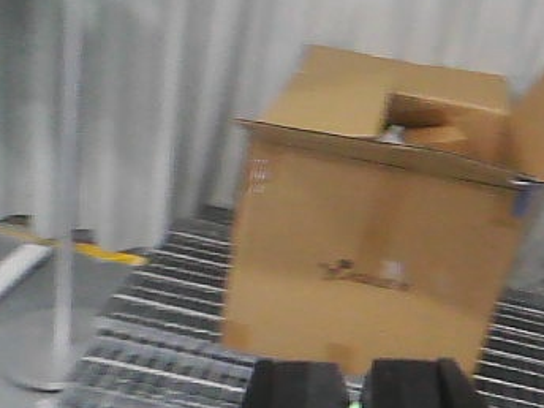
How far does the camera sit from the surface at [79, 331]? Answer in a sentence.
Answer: The camera sees the surface at [79, 331] at a depth of 1.82 m.
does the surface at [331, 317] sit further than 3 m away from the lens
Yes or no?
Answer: no
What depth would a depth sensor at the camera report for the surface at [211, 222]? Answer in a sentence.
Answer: By my estimate, the surface at [211, 222] is 2.07 m from the camera.
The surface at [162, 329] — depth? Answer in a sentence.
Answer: Seen from the camera, the surface at [162, 329] lies at a depth of 1.57 m.
